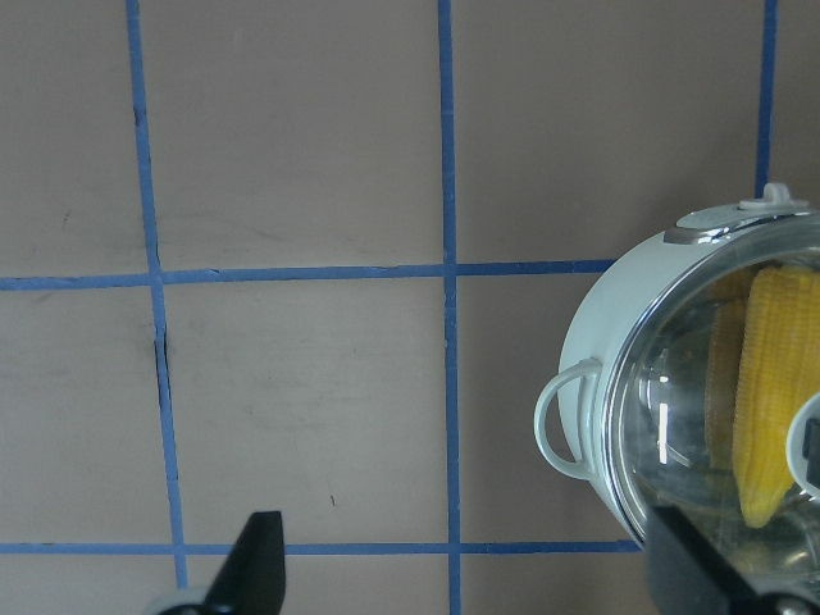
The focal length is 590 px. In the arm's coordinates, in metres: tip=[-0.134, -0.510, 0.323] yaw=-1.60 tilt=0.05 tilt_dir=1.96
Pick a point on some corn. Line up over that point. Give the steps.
Corn: pixel (778, 378)
Where the gripper would land: (448, 329)
Gap right in the image: about 0.213 m
Gap up in the image: about -0.017 m
Image right, in the arm's axes = (cos(yaw), sin(yaw)) = (cos(-1.60), sin(-1.60)) = (-0.029, -1.000)
Image up, in the arm's axes = (-sin(yaw), cos(yaw)) = (1.000, -0.029)
Move = gap right * image right + gap up * image up = 0.213 * (-0.029, -1.000) + (-0.017) * (1.000, -0.029) = (-0.023, -0.213) m
Goal = tip + move = (-0.134, -0.510) + (-0.023, -0.213) = (-0.157, -0.723) m
Distance to move = sqrt((-0.023)^2 + (-0.213)^2) = 0.214 m
Lined up before the move (within 0.02 m)? 0.214 >= 0.02, so no
